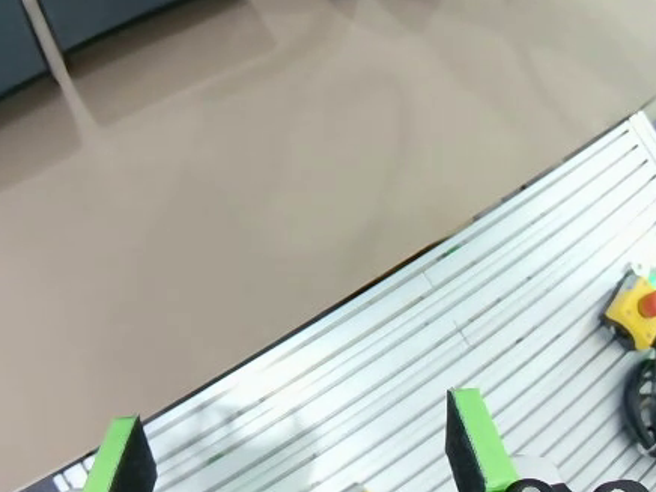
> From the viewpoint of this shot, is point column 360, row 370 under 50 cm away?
no
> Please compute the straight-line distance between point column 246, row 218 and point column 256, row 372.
20.2 cm
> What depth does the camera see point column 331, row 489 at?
61.0 cm
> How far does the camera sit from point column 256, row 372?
62.9 cm
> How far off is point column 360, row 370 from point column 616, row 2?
68.4 cm
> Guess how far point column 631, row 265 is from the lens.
75.6 cm
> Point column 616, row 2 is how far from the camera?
71.9 cm
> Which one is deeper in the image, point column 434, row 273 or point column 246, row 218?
point column 434, row 273
